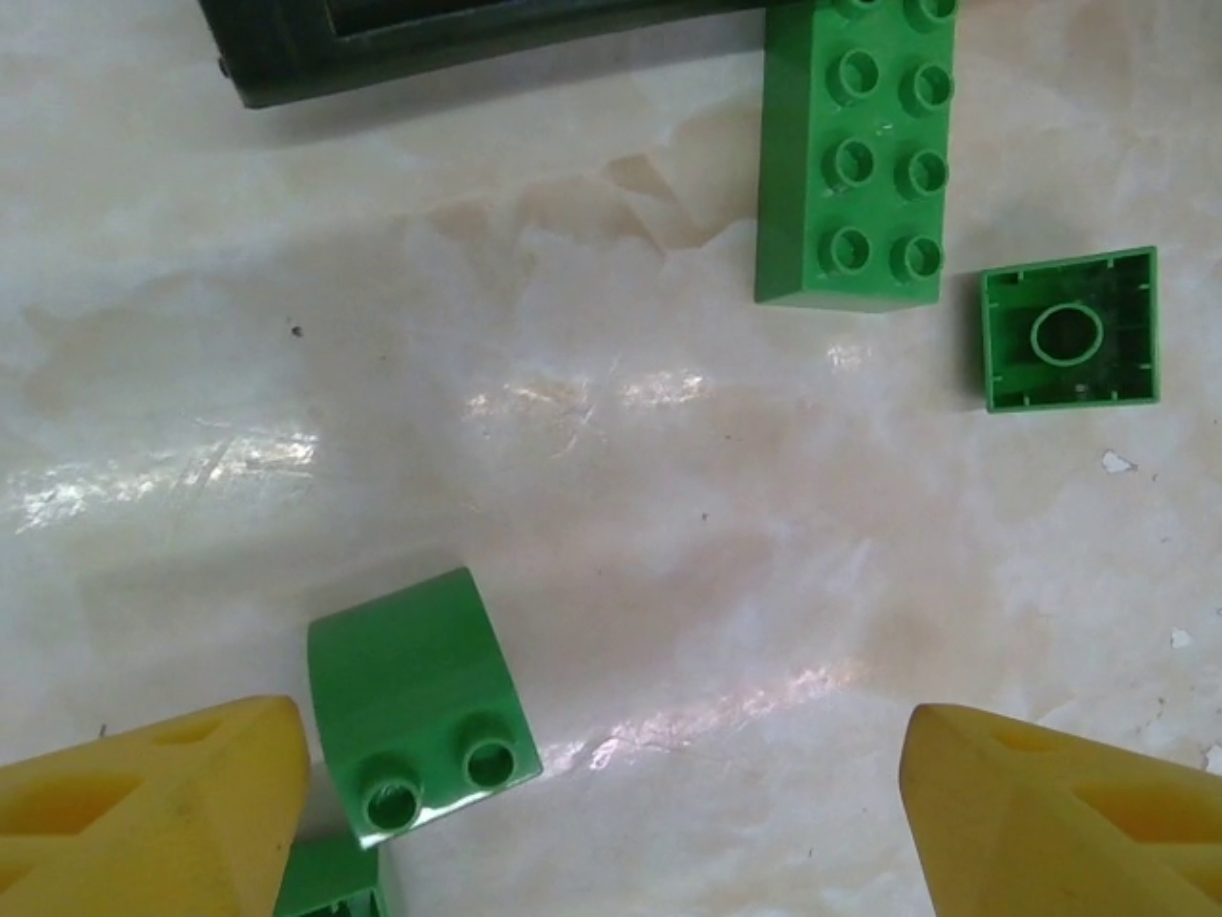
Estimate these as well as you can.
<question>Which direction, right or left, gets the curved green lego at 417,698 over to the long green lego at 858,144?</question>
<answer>Right</answer>
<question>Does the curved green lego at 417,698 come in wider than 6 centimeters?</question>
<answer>No</answer>
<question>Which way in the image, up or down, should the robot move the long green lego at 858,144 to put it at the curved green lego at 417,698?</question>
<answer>Down</answer>
